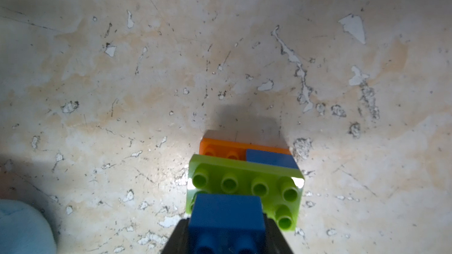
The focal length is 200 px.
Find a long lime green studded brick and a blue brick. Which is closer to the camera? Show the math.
Long lime green studded brick: pixel (216, 174), depth ≈ 11.1 cm
Blue brick: pixel (226, 222), depth ≈ 8.2 cm
Depths: 8.2 < 11.1
Answer: blue brick
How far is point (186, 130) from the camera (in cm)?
14.9
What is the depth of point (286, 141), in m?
0.14
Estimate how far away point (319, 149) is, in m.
0.14
